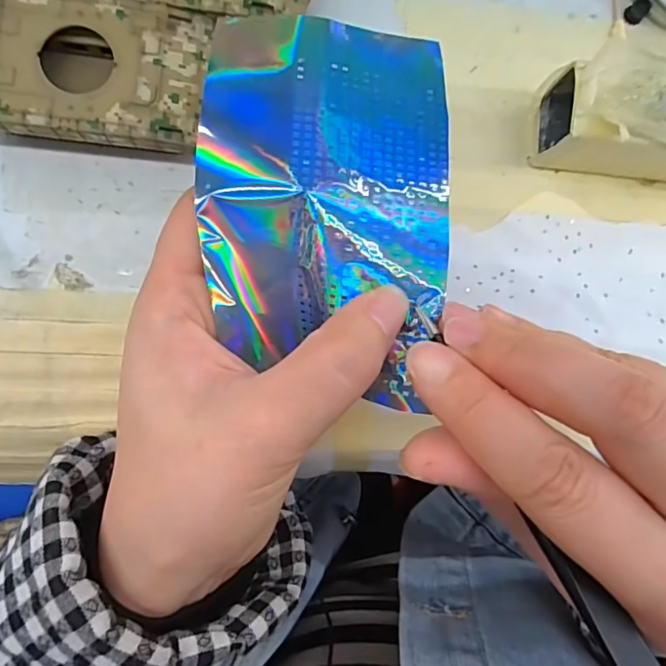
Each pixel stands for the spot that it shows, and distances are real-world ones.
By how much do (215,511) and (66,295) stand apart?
119 mm

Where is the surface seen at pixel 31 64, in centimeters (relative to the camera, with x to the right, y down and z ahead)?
(-10.5, -9.4, 17.4)

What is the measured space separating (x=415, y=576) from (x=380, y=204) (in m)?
0.194

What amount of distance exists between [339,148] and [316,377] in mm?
70

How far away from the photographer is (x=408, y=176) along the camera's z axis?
0.488ft

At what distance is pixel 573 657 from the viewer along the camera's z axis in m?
0.189

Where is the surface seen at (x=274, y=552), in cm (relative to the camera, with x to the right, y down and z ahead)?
(-2.2, 8.4, 18.9)

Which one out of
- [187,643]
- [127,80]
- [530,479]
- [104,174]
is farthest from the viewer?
[104,174]

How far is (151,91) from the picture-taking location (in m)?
0.178

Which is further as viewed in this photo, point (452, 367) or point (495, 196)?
point (495, 196)

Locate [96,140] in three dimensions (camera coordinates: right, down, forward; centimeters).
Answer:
(-8.6, -7.0, 18.1)

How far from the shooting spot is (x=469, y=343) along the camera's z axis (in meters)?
0.131

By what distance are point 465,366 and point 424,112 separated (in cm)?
8.5

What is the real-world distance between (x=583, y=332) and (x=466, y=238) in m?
0.066

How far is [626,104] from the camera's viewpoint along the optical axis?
186 mm

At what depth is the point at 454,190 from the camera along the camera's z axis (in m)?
0.213

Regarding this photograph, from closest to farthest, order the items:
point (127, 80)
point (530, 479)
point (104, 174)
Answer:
point (530, 479) < point (127, 80) < point (104, 174)

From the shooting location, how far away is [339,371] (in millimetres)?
124

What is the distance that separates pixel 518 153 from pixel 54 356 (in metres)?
0.208

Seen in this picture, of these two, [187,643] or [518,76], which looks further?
[518,76]

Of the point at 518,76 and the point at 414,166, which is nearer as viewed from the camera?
the point at 414,166

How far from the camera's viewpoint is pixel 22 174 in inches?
7.74

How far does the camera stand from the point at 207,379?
0.136m
